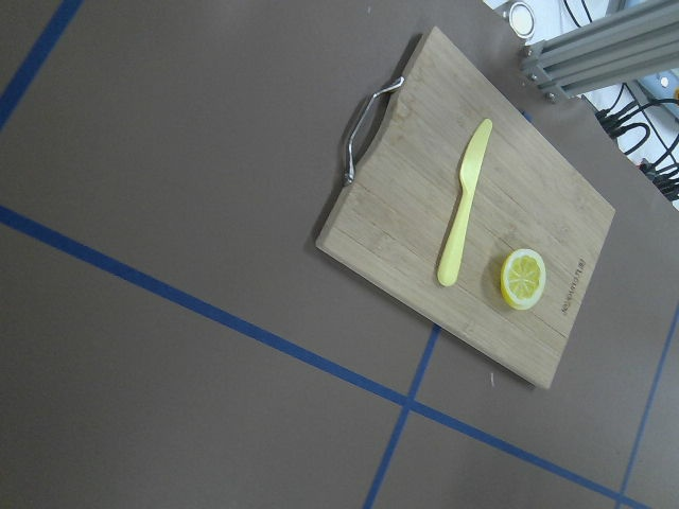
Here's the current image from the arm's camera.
Query: Pick the nearer of the surface at (177,213) and the surface at (480,188). Answer in a sentence.
Result: Of the surface at (177,213) and the surface at (480,188), nearest the camera position is the surface at (177,213).
Query: How far back from the lens is the surface at (381,277)? Answer in a sentence.
Result: The surface at (381,277) sits 446 mm from the camera.
Query: What is the distance between the surface at (381,277) and the surface at (480,188), measured point to point? Answer in a sentence.
Result: Measured in 3D, the distance from the surface at (381,277) to the surface at (480,188) is 146 mm.
Query: which of the surface at (590,262) and the surface at (86,488) does the camera see from farther away
Answer in a sentence.
Result: Ranking the surface at (590,262) and the surface at (86,488) by depth, the farther comes out as the surface at (590,262).
Query: Could you estimate how far the surface at (291,227) is from the camera? Answer in a sentence.
Result: The surface at (291,227) sits 418 mm from the camera.
Query: Depth of the surface at (321,196) from the viewer? Answer in a sentence.
Result: The camera's distance to the surface at (321,196) comes out to 431 mm.
Query: How far are the surface at (590,262) and the surface at (321,196) from each other? Answer in a sentence.
Result: A string stretched from the surface at (590,262) to the surface at (321,196) would measure 355 mm.
